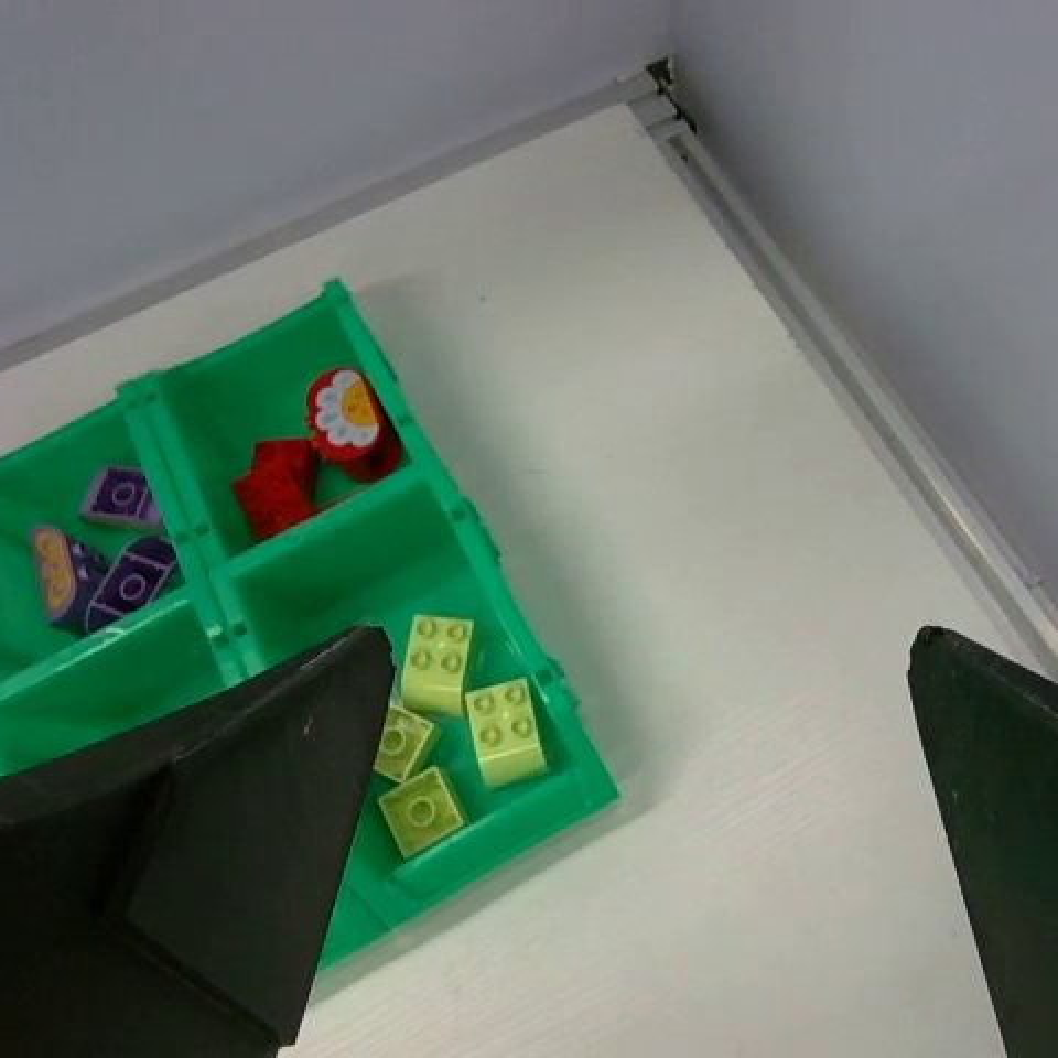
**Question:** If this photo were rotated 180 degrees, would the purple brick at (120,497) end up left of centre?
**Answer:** No.

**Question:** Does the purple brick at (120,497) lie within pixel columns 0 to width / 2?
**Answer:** Yes.

